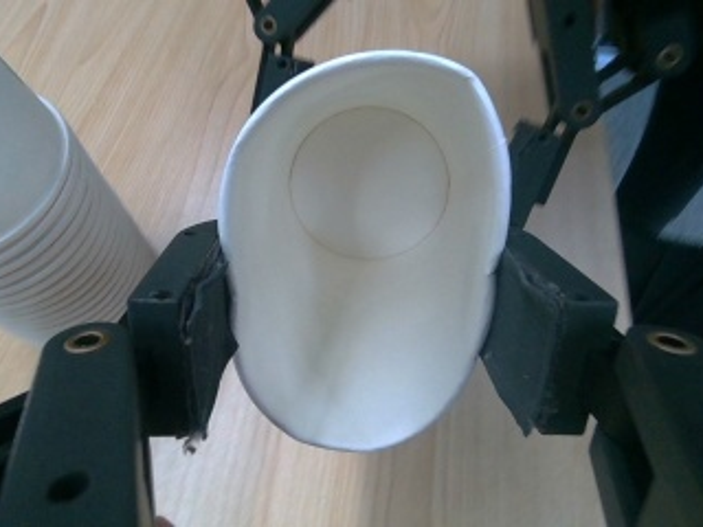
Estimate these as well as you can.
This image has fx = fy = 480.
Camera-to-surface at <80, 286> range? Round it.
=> 17 centimeters
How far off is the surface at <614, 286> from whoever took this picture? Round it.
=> 24 centimeters
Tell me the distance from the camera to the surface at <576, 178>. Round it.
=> 27 centimeters
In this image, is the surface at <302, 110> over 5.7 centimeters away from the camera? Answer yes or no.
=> yes
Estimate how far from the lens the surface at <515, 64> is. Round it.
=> 31 centimeters
